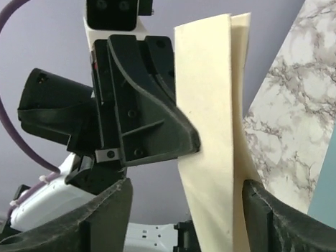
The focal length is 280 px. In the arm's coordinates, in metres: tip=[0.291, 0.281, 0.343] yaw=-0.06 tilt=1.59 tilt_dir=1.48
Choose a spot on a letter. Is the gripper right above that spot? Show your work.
Letter: at (214, 117)
Spot straight below the gripper: (213, 193)
Gap right in the image ≈ 0.033 m
Gap up in the image ≈ 0.018 m
Image right, in the arm's axes = (cos(yaw), sin(yaw)) = (cos(-0.06), sin(-0.06)) = (0.998, -0.060)
Image up, in the arm's axes = (-sin(yaw), cos(yaw)) = (0.060, 0.998)
Move = gap right × image right + gap up × image up = 0.033 × (0.998, -0.060) + 0.018 × (0.060, 0.998) = (0.034, 0.016) m
Target = tip + move = (0.291, 0.281) + (0.034, 0.016) = (0.325, 0.297) m
Distance to move = √(0.034² + 0.016²) = 0.038 m
Lined up (within 0.02 m)? 0.038 ≥ 0.02, so no
